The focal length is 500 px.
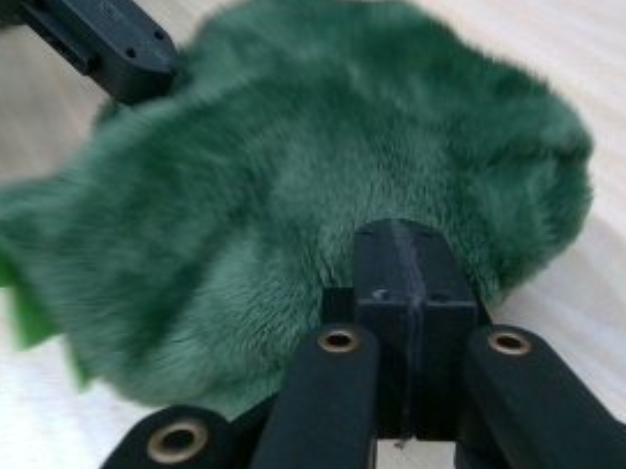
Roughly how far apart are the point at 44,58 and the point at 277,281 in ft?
0.840

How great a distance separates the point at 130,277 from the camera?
0.099 meters

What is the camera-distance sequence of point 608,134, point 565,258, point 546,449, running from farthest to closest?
point 608,134, point 565,258, point 546,449

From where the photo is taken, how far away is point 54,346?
180 mm

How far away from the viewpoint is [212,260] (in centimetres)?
10.6

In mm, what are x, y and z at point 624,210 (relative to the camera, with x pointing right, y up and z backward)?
(117, 9, -179)

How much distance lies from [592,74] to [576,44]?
0.023m

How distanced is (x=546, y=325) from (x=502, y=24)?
0.542 ft

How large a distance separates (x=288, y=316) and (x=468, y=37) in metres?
0.205

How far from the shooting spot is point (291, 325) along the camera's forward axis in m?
0.097

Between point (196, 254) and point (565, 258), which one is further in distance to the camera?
point (565, 258)

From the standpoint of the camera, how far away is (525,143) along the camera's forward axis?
0.390 ft

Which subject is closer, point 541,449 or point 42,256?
point 541,449

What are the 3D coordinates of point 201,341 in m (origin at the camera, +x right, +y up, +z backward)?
(-0.021, -0.020, -0.097)

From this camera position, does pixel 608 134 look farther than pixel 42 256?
Yes

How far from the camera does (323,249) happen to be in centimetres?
9.7

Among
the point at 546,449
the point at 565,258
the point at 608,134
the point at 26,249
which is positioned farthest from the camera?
the point at 608,134

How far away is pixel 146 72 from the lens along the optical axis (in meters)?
0.153

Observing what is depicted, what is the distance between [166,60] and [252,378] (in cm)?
10.5

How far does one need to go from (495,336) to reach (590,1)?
10.15 inches

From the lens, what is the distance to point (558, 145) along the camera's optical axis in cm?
10.9

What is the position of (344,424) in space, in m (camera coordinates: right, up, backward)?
(0.003, -0.020, -0.054)

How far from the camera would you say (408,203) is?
97mm
